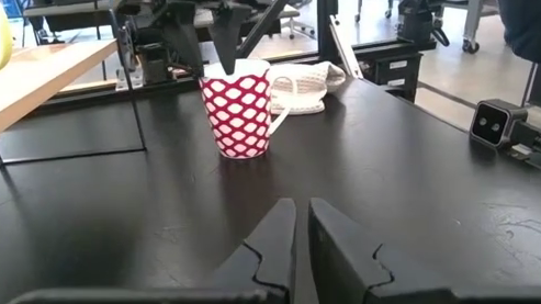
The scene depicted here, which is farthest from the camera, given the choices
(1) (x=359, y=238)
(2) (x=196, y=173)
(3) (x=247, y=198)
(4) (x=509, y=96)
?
(4) (x=509, y=96)

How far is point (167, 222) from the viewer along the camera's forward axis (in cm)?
35.1

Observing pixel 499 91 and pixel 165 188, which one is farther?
pixel 499 91

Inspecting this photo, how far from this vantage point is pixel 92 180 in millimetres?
431

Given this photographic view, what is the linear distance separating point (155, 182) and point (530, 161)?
0.424m

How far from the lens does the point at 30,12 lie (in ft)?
3.349

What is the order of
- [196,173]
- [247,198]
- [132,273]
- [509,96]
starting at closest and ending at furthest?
[132,273] → [247,198] → [196,173] → [509,96]

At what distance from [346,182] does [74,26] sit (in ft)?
3.378

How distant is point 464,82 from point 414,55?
2428 millimetres

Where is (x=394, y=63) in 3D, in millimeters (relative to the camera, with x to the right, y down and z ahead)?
(296, -212, 848)

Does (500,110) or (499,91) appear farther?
(499,91)

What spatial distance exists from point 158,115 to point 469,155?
0.464 m

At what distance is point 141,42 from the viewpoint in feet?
2.144

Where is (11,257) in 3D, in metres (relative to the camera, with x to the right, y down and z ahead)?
(-0.240, 0.097, 0.323)

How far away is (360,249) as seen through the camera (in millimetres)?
71

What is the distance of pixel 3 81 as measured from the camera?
293 millimetres

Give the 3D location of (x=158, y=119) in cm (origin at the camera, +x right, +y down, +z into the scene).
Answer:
(-18.6, -5.4, 58.8)

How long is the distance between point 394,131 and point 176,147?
29.8 centimetres

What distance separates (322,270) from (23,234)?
377 millimetres

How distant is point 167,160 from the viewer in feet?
1.510

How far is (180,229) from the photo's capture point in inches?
13.35

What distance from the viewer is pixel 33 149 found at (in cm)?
52.4
